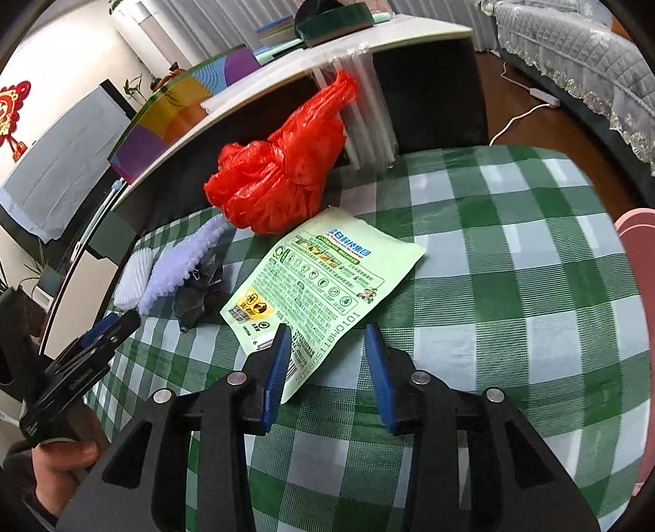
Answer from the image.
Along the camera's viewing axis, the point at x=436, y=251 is 13.8 cm out.
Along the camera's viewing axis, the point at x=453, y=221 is 14.4 cm out.
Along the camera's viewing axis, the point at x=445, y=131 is 16.4 cm out.
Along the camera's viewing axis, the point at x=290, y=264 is 16.7 cm out.
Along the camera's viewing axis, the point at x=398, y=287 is 13.7 cm out.
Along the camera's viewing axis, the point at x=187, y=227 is 31.6 cm out.
